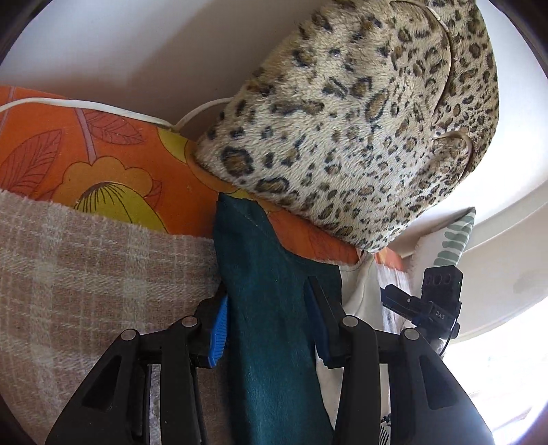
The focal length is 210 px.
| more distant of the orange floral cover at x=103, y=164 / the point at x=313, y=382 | the point at x=313, y=382 |
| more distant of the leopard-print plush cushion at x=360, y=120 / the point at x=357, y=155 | the point at x=357, y=155 |
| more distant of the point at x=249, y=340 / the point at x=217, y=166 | the point at x=217, y=166 |
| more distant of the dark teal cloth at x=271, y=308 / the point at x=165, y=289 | the dark teal cloth at x=271, y=308 |
